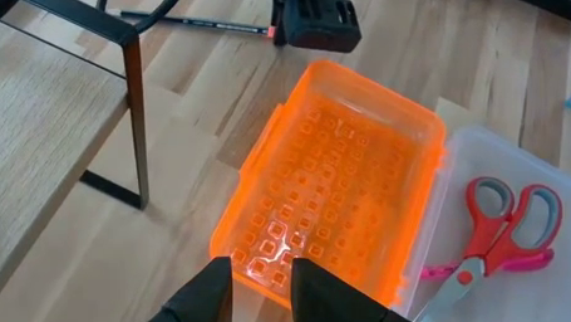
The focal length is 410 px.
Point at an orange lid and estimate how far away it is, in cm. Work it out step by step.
Location: (326, 204)
Edges: (248, 157), (416, 231)
Size in the image = √((416 - 248)² + (231 - 157)²) = 184 px
Physical size ≈ 14.3 cm
Distance = focal length · physical size / size in the image = 410 · 14.3 / 184 = 31.9 cm
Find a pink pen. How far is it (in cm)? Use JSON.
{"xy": [436, 273], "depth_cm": 32.1}
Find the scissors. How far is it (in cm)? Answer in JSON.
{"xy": [495, 248], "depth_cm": 32.6}
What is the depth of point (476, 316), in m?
0.324
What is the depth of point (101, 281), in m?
0.297
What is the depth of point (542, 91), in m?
0.438
